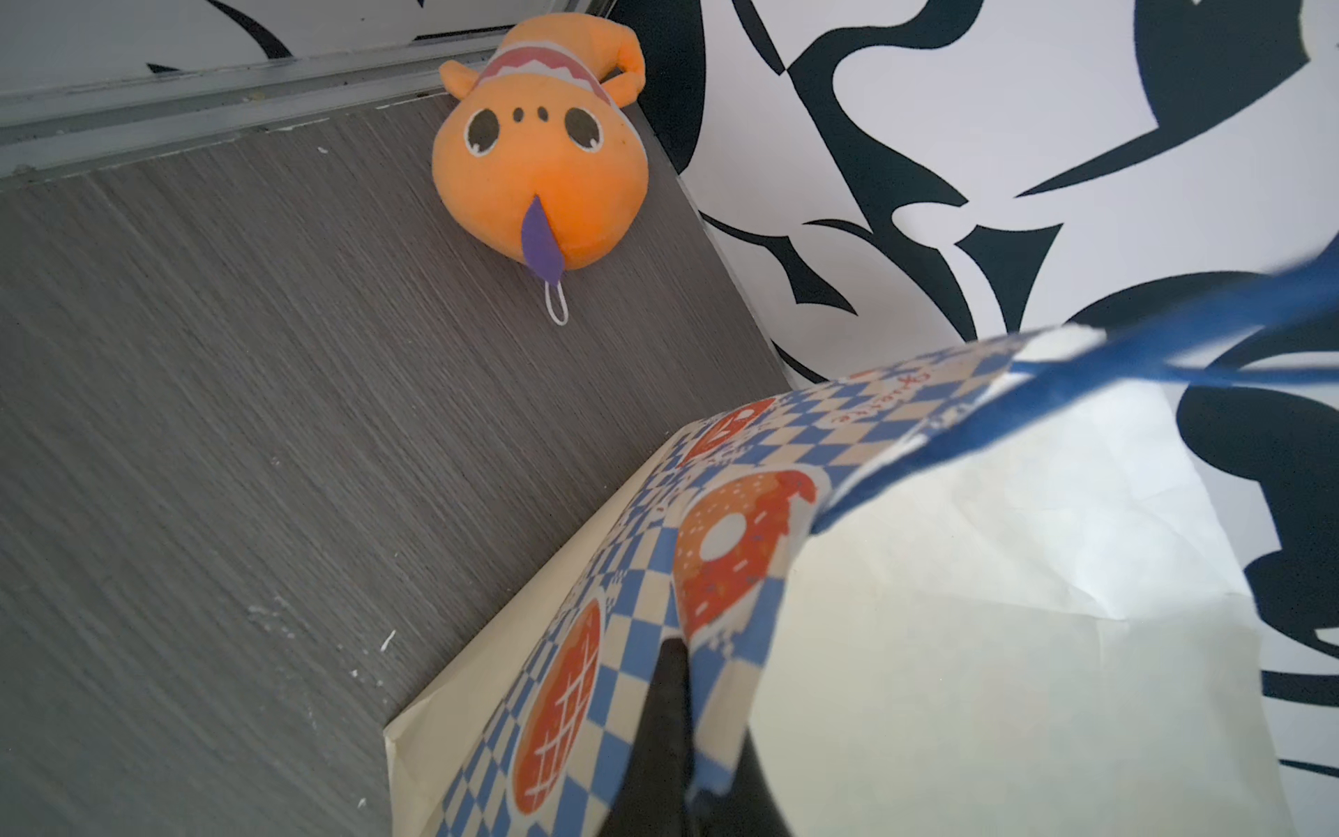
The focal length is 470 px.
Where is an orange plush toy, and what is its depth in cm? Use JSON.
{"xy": [537, 149], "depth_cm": 25.0}
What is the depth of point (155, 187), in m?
0.227
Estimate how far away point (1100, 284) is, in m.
0.333
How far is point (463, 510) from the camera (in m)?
0.279
